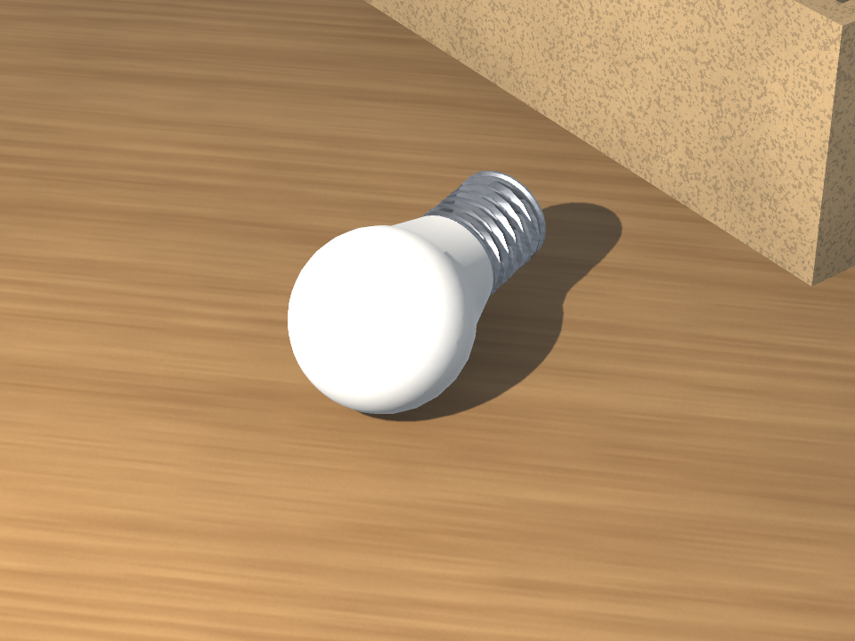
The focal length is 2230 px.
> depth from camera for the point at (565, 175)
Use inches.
24.2 inches
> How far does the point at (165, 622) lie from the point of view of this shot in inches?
18.6 inches
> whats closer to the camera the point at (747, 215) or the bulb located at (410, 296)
The bulb located at (410, 296)
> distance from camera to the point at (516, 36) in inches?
25.2 inches
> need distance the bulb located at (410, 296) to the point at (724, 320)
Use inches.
3.8 inches
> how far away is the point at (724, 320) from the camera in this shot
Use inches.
22.0 inches
